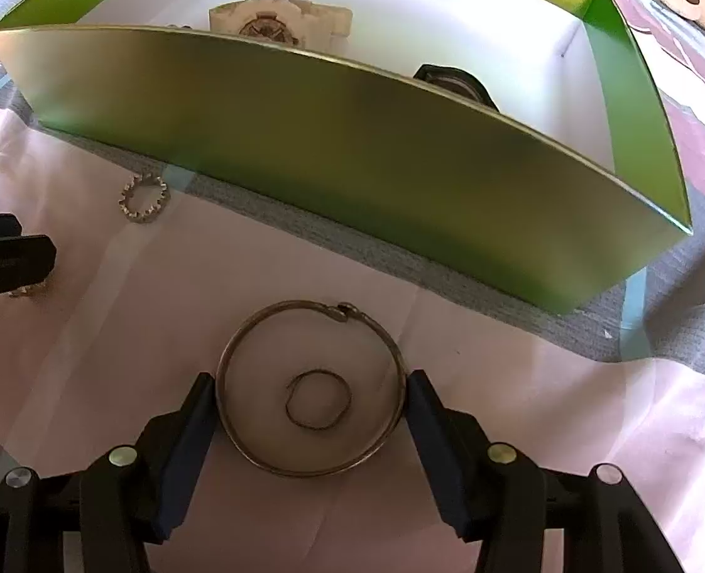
(1) Is the green box seen at x=351, y=148 more distant from the camera than 0.057 meters? (Y/N)
Solution: Y
(2) Distance between the cream watch seen at x=279, y=23 and the green box seen at x=351, y=148 please
Solution: 0.090 meters
(3) Of point x=389, y=137 and the black watch seen at x=452, y=82, which lies nearer to the camera?
Solution: Point x=389, y=137
(4) Is point x=190, y=119 nearer the camera than point x=332, y=219, or is it the reverse?
Solution: Point x=190, y=119
(5) Give me the difference in range between point x=354, y=281 and point x=296, y=508, the first being farther.
Solution: 0.030 meters
(6) is the cream watch seen at x=279, y=23 behind point x=475, y=147 depth-wise
(Y/N)
Solution: Y
